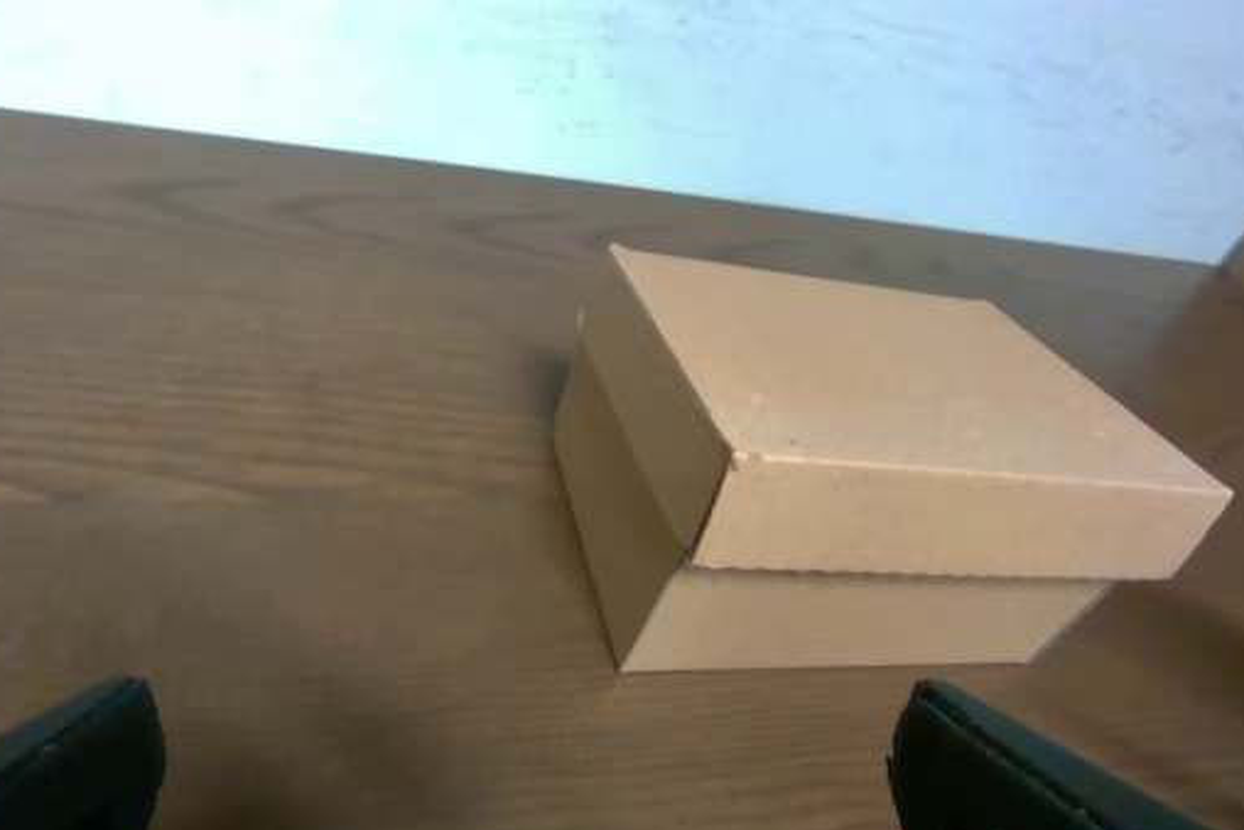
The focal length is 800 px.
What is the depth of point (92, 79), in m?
0.516
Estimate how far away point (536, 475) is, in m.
0.360
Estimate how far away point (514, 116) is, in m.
0.599
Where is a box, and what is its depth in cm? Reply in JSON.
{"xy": [872, 492], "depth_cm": 23.4}
